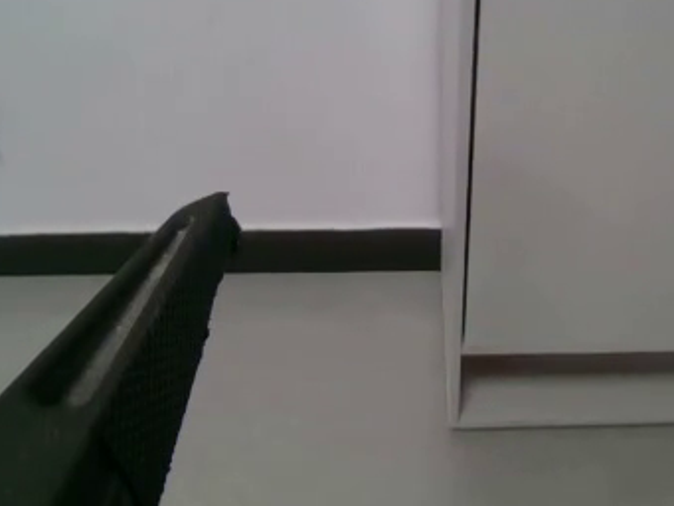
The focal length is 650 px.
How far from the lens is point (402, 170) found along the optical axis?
687 millimetres

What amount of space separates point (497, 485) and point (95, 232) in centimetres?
51.1

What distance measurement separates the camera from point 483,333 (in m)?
0.52

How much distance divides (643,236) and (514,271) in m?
0.10

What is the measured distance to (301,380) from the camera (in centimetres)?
67.6

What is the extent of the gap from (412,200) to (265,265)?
0.628 feet

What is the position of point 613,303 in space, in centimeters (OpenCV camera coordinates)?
(22.0, 4.0, 48.9)

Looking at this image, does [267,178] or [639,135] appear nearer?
[639,135]

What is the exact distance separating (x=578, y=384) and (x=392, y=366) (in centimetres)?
19.1

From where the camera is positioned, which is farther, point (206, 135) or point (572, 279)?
point (206, 135)

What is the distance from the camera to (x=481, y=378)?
2.084ft

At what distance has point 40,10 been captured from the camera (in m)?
0.62

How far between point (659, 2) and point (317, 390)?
1.562 feet

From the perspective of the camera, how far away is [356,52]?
611mm

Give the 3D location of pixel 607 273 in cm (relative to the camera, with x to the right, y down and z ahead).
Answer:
(20.6, 1.6, 46.9)

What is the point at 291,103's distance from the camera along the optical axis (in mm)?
652

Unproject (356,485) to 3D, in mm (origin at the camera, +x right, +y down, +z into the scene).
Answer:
(19, 211, 592)

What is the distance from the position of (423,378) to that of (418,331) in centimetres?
5.8

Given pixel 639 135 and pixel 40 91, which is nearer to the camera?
pixel 639 135

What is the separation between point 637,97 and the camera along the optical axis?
375 millimetres

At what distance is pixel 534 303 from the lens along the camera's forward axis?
493mm
